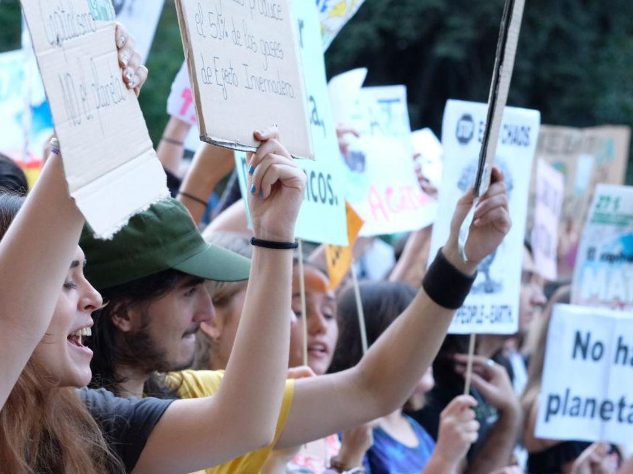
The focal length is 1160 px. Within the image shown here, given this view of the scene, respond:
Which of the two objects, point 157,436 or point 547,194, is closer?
point 157,436

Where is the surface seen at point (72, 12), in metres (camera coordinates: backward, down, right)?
(-1.53, -0.30, -0.32)

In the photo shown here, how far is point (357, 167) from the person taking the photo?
12.2 ft

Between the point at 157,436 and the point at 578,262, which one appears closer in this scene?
the point at 157,436

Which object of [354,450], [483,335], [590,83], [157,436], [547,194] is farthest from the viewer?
[590,83]

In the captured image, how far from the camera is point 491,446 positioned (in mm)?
3928

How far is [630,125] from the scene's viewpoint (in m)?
15.7

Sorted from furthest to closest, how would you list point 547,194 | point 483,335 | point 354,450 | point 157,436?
point 547,194 → point 483,335 → point 354,450 → point 157,436

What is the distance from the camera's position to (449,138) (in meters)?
3.31

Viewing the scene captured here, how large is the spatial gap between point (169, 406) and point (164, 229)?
37cm

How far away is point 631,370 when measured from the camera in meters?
4.07

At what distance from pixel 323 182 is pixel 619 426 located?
1.79 m

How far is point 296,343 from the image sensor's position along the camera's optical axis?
124 inches

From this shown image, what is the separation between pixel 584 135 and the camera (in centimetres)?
711

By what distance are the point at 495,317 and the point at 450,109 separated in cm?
63

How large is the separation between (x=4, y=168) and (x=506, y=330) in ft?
4.95

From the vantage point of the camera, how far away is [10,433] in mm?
1797

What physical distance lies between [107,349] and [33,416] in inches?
18.9

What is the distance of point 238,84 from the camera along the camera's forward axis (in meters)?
1.91

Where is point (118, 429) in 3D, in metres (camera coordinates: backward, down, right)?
(-2.12, 0.35, -0.36)

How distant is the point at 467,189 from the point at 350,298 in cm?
62

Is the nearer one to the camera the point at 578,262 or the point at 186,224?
the point at 186,224

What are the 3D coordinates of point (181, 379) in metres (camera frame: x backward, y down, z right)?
(-2.56, 0.31, -0.30)
